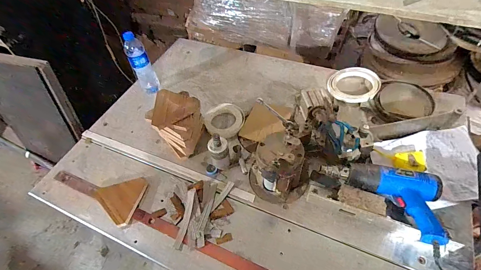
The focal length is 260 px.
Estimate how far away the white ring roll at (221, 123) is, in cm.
90.2
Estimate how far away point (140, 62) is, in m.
0.925
